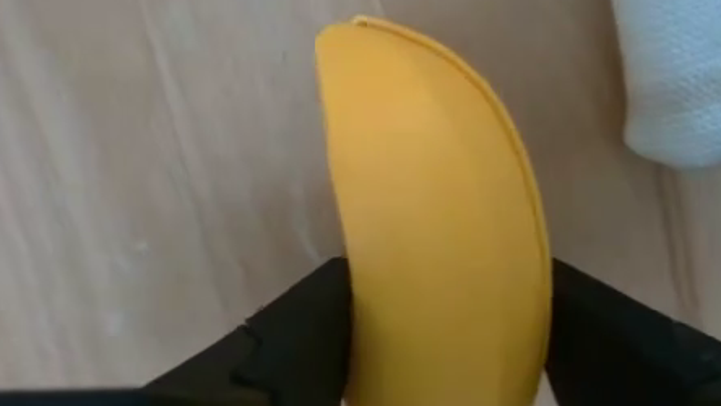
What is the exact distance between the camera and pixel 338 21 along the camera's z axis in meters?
0.10

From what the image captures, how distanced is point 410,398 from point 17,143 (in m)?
0.09

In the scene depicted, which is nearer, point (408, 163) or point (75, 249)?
point (408, 163)

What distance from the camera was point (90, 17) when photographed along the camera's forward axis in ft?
0.34

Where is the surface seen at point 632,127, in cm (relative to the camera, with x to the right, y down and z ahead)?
(5.0, -1.4, 9.3)

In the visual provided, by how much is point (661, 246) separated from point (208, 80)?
9.8 centimetres

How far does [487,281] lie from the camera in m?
0.08

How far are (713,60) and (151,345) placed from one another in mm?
120

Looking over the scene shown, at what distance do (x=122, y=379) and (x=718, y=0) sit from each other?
134 millimetres

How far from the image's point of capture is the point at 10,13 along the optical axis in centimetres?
10.6

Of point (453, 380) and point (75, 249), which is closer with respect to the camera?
point (453, 380)

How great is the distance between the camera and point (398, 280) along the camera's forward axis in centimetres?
8.1

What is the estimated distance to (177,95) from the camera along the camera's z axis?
10.6 centimetres

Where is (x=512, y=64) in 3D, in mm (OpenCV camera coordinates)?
(30, -28, 102)

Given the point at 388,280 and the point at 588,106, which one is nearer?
the point at 388,280

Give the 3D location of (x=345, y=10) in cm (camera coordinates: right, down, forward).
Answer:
(-0.3, -3.8, 10.2)

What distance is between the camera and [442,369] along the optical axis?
8.1 centimetres

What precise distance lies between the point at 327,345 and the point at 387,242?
0.02 m

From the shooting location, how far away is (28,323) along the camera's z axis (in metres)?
0.12

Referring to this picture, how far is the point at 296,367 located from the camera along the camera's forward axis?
0.07 m

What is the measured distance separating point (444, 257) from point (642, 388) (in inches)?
1.23
